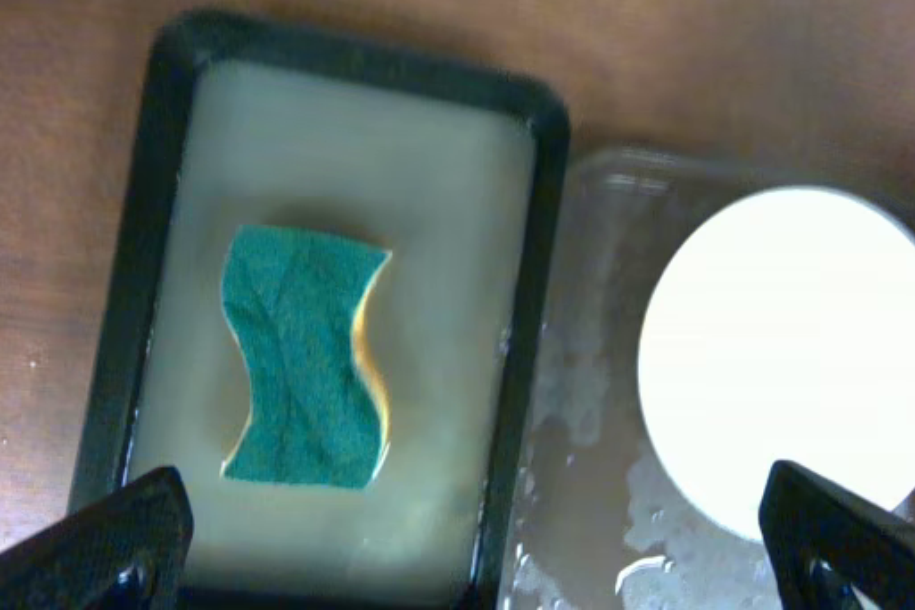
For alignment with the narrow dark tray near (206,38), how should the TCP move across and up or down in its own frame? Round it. It's 13cm left and 6cm up.
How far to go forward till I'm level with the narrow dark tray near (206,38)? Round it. Something like 22cm.
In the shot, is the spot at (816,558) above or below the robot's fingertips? In the shot, the spot at (816,558) is below the robot's fingertips.
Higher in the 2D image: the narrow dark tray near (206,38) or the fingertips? The narrow dark tray near (206,38) is higher in the 2D image.
